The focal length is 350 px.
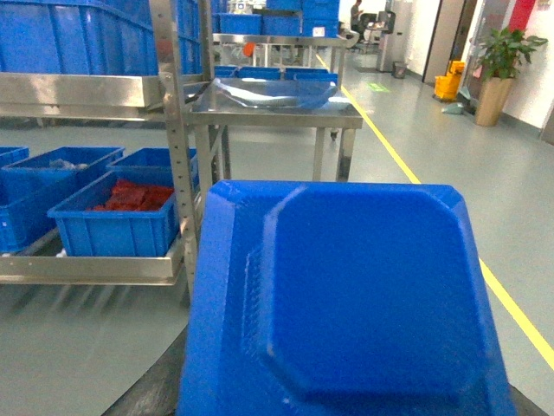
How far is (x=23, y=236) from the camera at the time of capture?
1135 millimetres

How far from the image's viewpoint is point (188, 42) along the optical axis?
140.5 cm

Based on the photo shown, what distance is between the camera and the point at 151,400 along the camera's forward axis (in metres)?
0.064

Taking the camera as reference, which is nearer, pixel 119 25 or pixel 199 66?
pixel 119 25

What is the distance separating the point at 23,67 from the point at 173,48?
343 millimetres

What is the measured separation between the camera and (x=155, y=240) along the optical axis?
1103 mm

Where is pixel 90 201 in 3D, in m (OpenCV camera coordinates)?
(-0.713, -0.055, 1.268)

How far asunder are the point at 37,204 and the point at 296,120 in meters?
0.920

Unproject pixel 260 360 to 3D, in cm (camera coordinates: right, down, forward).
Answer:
(-0.4, 2.5, 6.0)

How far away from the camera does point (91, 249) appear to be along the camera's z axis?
1.100m

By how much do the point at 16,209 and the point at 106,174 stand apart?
357 millimetres

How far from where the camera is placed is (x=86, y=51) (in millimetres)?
788

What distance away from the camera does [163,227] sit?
1.103 metres

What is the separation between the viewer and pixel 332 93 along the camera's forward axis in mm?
1391

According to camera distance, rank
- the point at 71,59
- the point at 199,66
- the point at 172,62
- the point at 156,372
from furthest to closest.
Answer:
the point at 199,66
the point at 172,62
the point at 71,59
the point at 156,372

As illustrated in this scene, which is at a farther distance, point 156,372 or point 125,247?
point 125,247

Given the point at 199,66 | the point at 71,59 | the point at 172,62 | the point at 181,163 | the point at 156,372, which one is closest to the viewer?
the point at 156,372

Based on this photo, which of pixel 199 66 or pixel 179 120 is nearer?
pixel 179 120

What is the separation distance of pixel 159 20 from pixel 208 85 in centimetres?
55.1

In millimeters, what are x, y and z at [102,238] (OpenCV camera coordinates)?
(-574, 69, 1089)

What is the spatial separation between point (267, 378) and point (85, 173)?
1683 mm

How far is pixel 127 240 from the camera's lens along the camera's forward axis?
3.595 feet
